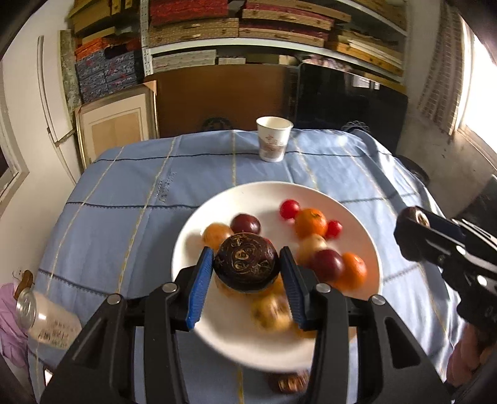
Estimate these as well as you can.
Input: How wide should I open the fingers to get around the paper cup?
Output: 6.1 cm
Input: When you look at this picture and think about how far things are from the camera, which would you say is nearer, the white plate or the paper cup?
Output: the white plate
